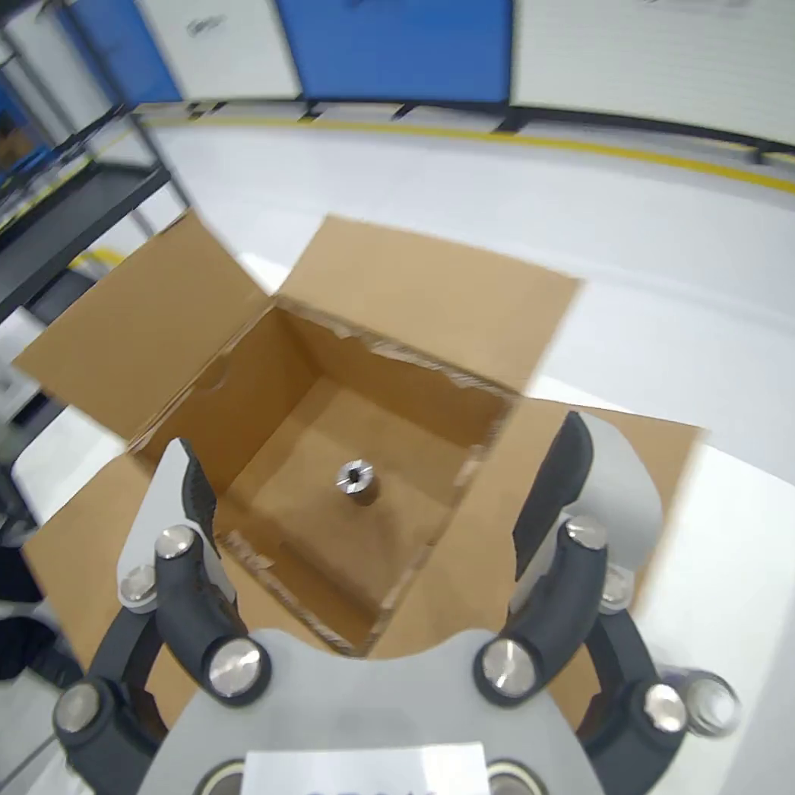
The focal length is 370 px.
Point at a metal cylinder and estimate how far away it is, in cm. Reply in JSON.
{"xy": [358, 480], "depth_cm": 41.8}
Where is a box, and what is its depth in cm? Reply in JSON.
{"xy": [395, 349], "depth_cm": 35.6}
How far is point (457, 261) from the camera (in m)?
0.365
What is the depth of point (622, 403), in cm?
110.3
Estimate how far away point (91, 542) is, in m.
0.292
